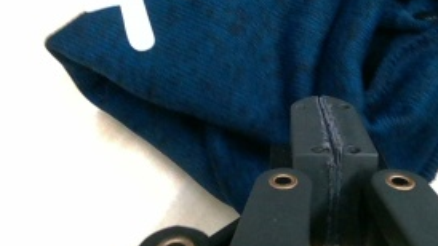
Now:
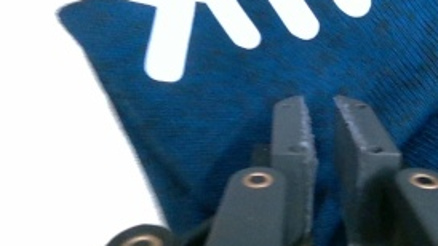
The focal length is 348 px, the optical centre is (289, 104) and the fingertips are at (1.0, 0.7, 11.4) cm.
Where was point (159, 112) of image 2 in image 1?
[156, 72]
